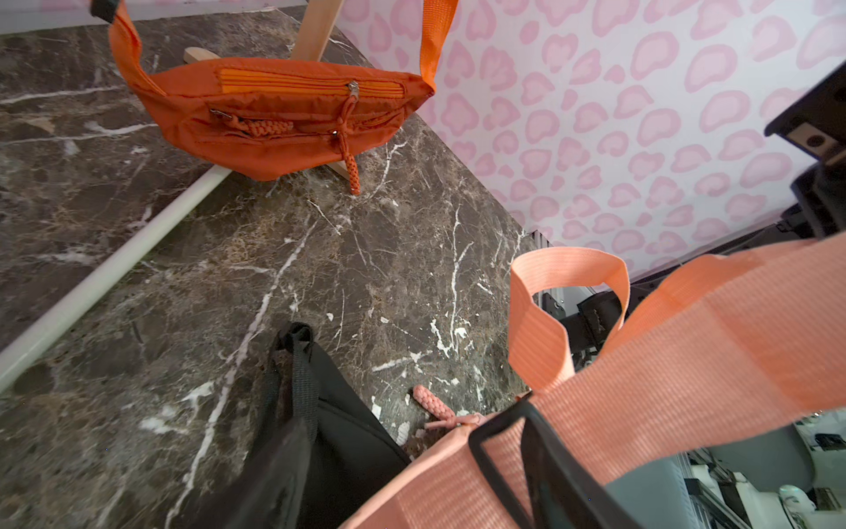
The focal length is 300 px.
Best lateral move for the gripper to line up with the orange bag at [271, 118]: left.
As seen in the photo, from the strap at [433, 46] the gripper is off to the left.
